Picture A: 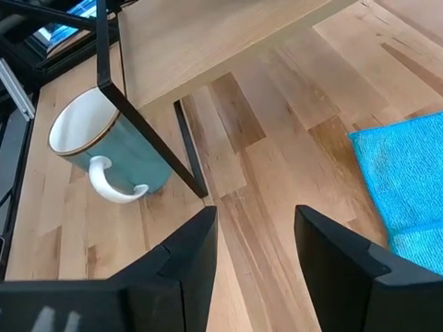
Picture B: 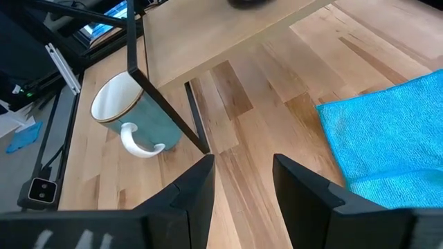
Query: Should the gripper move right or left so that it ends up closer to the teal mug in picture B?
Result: left
